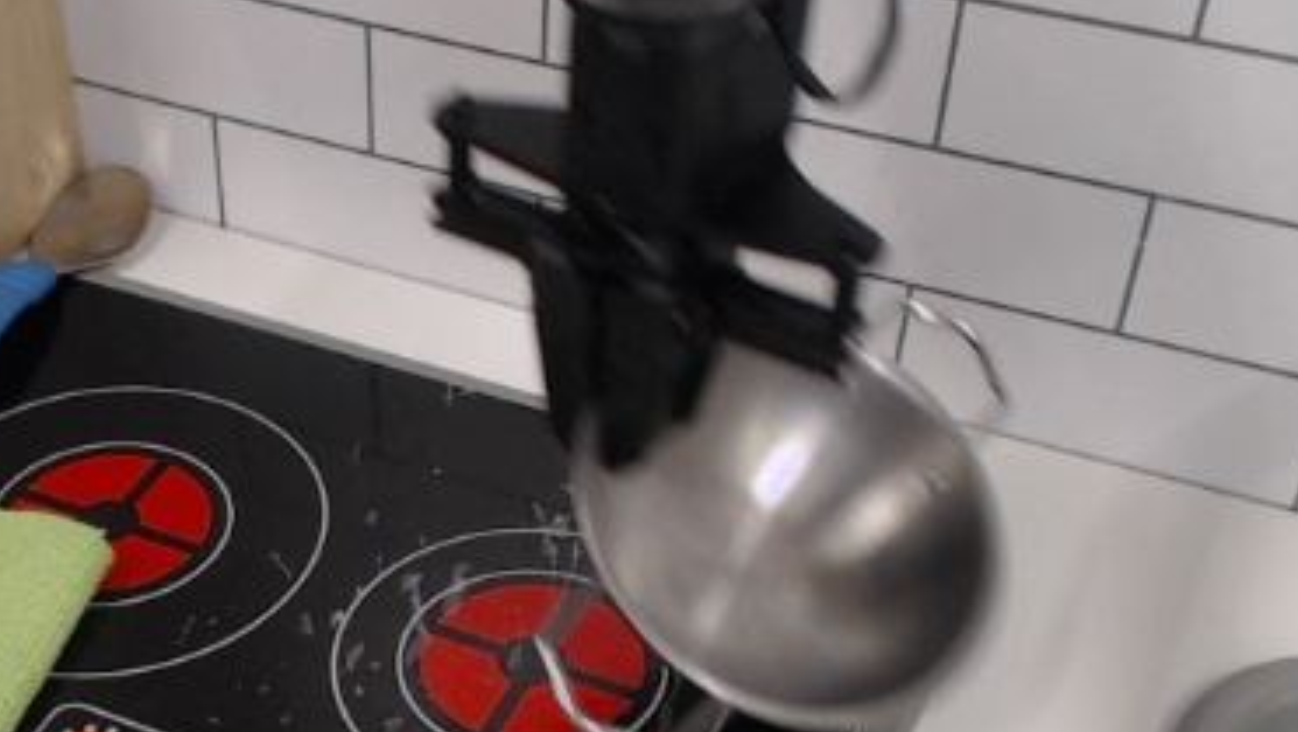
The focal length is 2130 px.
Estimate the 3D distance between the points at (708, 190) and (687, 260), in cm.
1.4
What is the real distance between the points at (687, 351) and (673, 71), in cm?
5.9
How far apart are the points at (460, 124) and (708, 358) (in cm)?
7.3
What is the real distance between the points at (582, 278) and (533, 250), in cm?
1.2
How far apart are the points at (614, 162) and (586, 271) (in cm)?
2.7
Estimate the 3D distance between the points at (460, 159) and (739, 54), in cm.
7.0
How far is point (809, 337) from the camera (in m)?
0.42
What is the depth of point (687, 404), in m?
0.47
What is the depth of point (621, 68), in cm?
40.2
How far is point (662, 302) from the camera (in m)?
0.42
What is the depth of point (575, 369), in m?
0.45
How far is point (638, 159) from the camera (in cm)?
41.2
